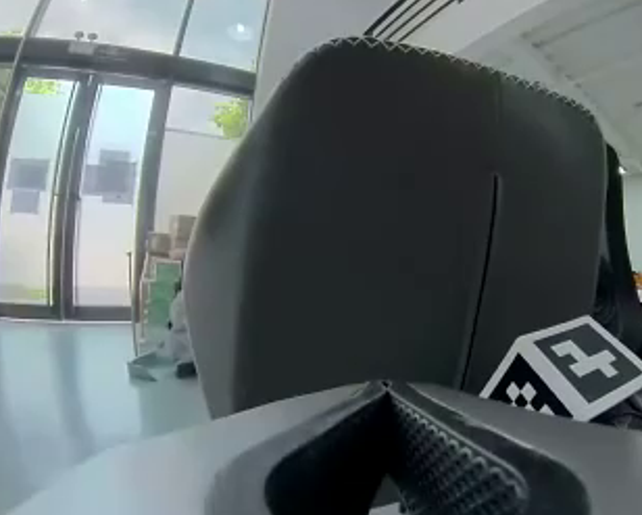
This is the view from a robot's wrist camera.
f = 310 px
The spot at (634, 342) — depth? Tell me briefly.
Close to 571 millimetres.
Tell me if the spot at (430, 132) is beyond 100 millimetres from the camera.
yes
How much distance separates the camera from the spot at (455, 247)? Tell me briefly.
Maybe 205 millimetres.
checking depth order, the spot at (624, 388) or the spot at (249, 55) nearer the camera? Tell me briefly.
The spot at (624, 388) is nearer.
